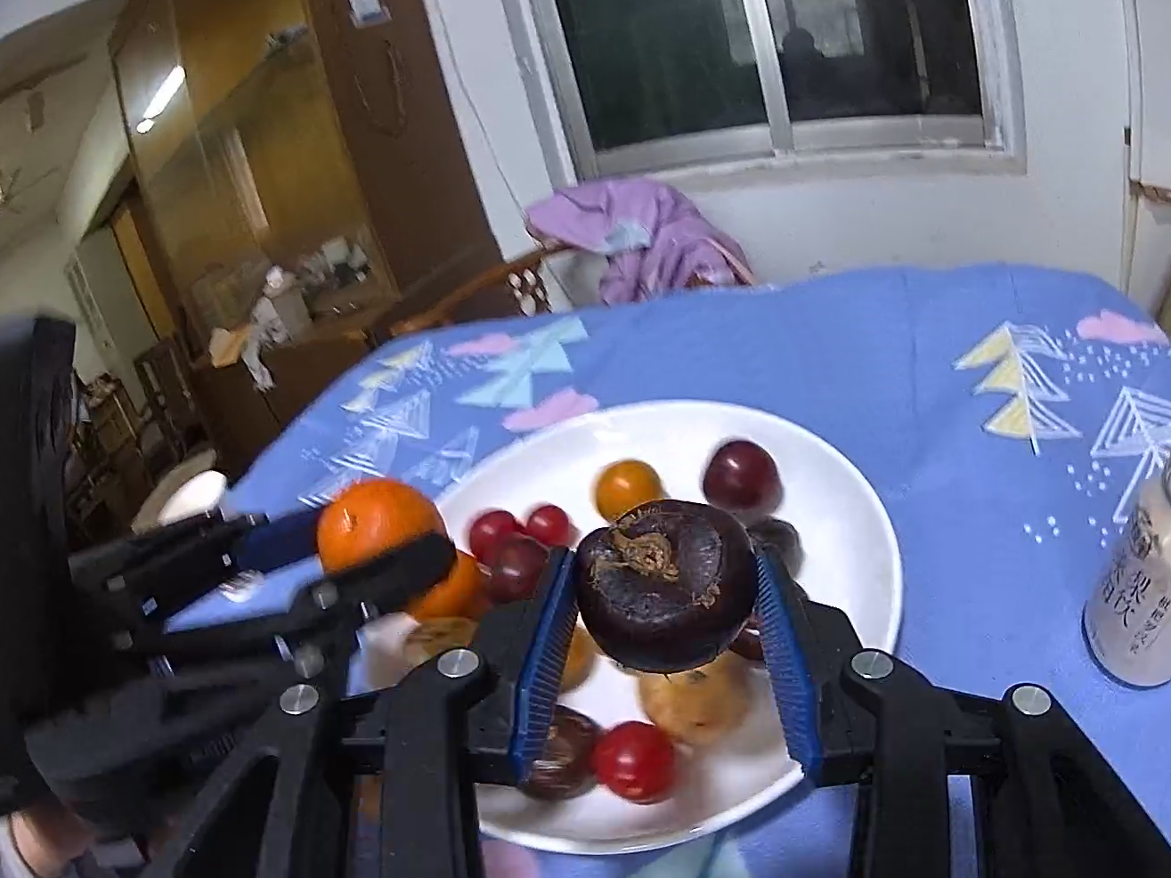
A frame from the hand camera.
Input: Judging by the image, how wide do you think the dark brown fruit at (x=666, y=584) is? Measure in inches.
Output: 1.5 inches
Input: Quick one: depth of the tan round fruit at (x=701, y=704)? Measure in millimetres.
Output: 178 millimetres
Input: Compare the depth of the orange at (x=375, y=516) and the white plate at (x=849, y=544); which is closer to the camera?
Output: The orange
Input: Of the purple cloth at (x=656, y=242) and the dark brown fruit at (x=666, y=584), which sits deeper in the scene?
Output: The purple cloth
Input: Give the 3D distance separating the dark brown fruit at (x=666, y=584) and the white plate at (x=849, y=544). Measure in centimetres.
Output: 15.6 centimetres
